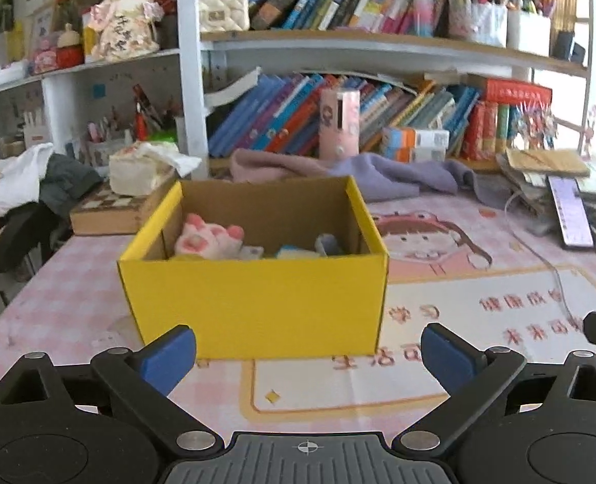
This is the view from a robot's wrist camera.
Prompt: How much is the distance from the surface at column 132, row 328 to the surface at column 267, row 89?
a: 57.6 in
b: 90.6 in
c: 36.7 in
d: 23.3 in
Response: d

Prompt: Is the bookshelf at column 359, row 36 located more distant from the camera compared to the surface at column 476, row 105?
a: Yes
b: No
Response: b

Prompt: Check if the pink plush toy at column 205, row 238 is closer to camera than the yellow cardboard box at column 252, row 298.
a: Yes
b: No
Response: b

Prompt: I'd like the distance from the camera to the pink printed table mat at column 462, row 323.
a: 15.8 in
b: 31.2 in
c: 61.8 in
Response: a

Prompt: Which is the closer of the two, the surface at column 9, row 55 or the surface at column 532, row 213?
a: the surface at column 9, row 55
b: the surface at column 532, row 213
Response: b

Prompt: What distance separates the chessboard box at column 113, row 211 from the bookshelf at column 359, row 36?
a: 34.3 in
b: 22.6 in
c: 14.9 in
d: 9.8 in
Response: b

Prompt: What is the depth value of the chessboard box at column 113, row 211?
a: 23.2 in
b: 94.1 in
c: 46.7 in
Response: a

